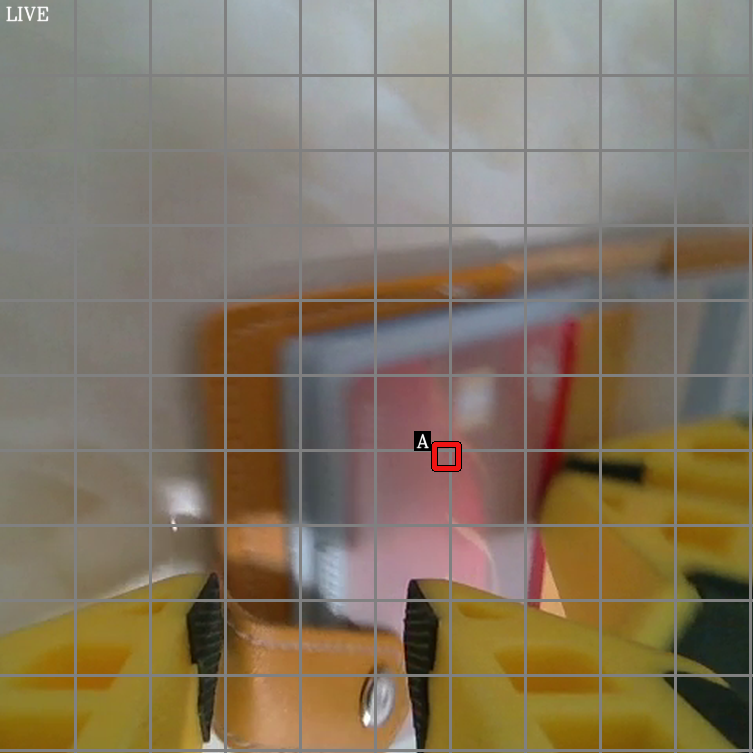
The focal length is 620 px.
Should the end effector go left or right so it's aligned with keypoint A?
right
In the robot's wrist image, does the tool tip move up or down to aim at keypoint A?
up
